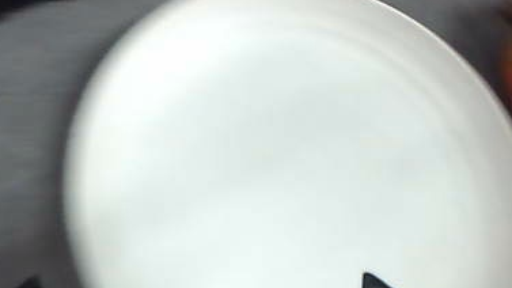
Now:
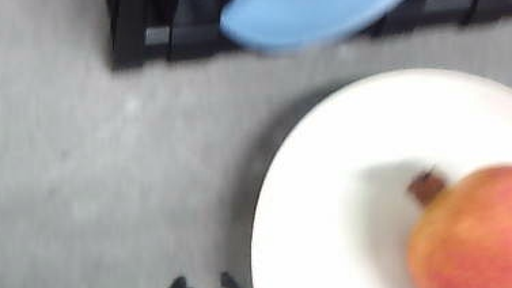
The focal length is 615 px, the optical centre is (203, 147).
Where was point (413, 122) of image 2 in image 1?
[235, 38]
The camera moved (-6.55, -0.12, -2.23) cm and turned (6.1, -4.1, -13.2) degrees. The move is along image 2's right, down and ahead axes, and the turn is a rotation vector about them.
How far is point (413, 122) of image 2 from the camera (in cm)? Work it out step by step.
Same point in image 1: (235, 38)
Lens distortion: small
Without the rotation = (235, 38) rotated by (-6.1, 4.1, 13.2) degrees = (295, 119)
Parallax in x = 295 - 413 = -118 px
Pixels from centre = 295 - 203 = 92 px
Depth = (focal length · move right - pixels from centre · move ahead) / parallax = (615 · (-6.55) - 92 · (-2.23)) / (-118) = (-4028.25 - (-205.16)) / (-118) = -3823.09 / (-118) = 32.4 cm
